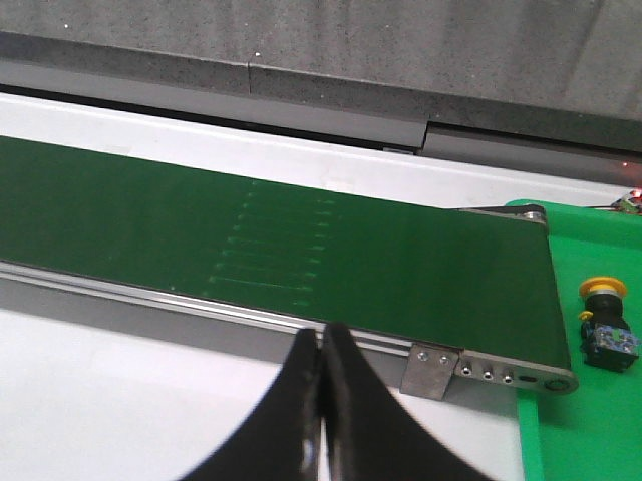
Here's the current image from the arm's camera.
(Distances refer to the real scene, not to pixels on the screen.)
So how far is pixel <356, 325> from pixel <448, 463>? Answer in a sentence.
The vector from pixel <356, 325> to pixel <448, 463> has a length of 0.298 meters.
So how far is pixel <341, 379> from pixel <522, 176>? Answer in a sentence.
The vector from pixel <341, 379> to pixel <522, 176> has a length of 0.583 meters.
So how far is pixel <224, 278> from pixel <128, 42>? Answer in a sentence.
The vector from pixel <224, 278> to pixel <128, 42> has a length of 0.378 meters.
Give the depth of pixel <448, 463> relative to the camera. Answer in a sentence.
Measured from the camera, pixel <448, 463> is 0.063 meters away.
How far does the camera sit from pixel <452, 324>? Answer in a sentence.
From the viewpoint of this photo, pixel <452, 324> is 0.363 meters away.
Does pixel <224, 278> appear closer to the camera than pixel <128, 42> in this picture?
Yep.
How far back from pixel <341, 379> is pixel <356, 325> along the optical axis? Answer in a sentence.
The depth gap between pixel <341, 379> and the farther pixel <356, 325> is 0.272 meters.
